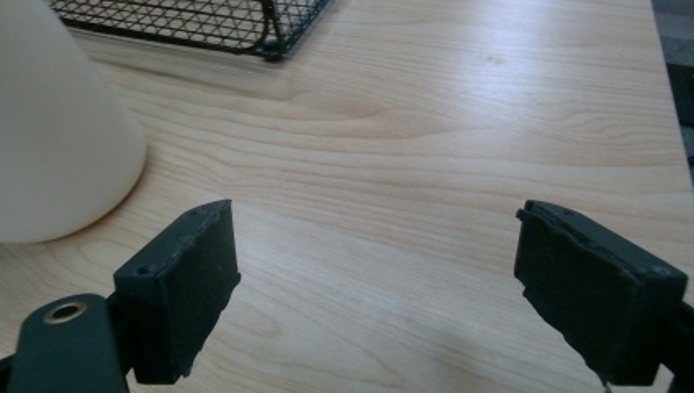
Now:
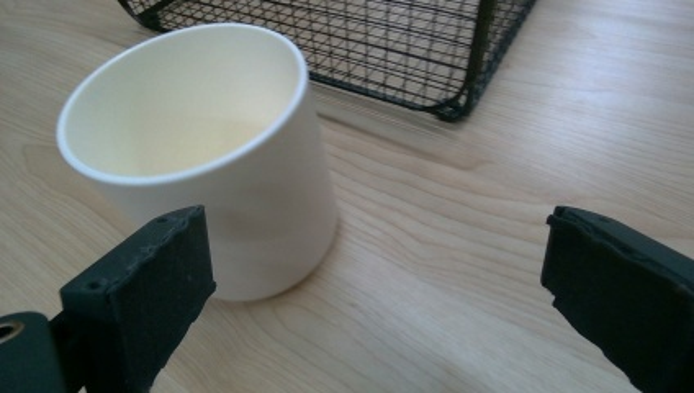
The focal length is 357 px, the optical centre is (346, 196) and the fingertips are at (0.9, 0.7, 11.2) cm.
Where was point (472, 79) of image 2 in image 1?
[274, 19]
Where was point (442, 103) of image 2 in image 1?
[255, 44]
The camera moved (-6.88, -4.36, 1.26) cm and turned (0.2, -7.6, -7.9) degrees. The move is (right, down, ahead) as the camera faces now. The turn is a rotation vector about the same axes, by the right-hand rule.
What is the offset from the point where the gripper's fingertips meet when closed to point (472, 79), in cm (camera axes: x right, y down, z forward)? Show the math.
Match in image 1: (274, 19)
Lens distortion: small
Without the rotation = (274, 19) rotated by (-0.2, 7.6, 7.9) degrees = (347, 18)
Shift in x = 347 - 472 = -125 px
Pixels from centre = 347 - 346 = 1 px
Depth = (focal length · move right - pixels from centre · move ahead) / shift = (357 · (-6.88) - 1 · 1.26) / (-125) = (-2456.16 - 1.26) / (-125) = -2457.42 / (-125) = 19.7 cm
Right of the camera = (x - centre x) · depth / focal length = (472 - 346) · 19.7 / 357 = 7.0 cm
Down from the camera = (y - centre y) · depth / focal length = (79 - 196) · 19.7 / 357 = -6.5 cm
Offset = (right, down, depth) - fingertips = (7.0, -6.5, 19.7) - (0.9, 0.7, 11.2) = (6.1, -7.2, 8.5) cm
Would the fingertips close on that exact spot? no
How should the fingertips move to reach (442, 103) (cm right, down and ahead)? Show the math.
Match in image 1: (255, 44)
Lens distortion: small
Without the rotation = (255, 44) rotated by (-0.2, 7.6, 7.9) degrees = (325, 41)
Shift in x = 325 - 442 = -117 px
Pixels from centre = 325 - 346 = -21 px
Depth = (focal length · move right - pixels from centre · move ahead) / shift = (357 · (-6.88) - (-21) · 1.26) / (-117) = (-2456.16 - (-26.46)) / (-117) = -2429.7 / (-117) = 20.8 cm
Right of the camera = (x - centre x) · depth / focal length = (442 - 346) · 20.8 / 357 = 5.6 cm
Down from the camera = (y - centre y) · depth / focal length = (103 - 196) · 20.8 / 357 = -5.4 cm
Offset = (right, down, depth) - fingertips = (5.6, -5.4, 20.8) - (0.9, 0.7, 11.2) = (4.7, -6.1, 9.6) cm
Would the fingertips close on that exact spot? no
